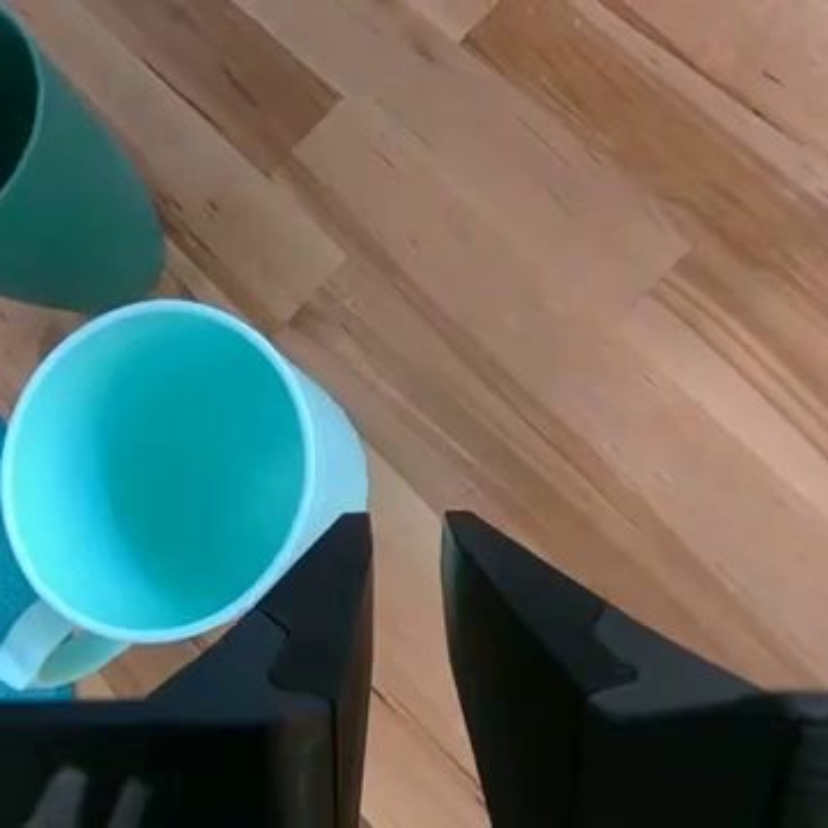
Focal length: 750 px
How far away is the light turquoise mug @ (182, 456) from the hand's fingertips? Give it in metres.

0.173

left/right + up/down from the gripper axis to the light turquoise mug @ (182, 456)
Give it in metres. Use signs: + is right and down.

(-0.068, 0.052)

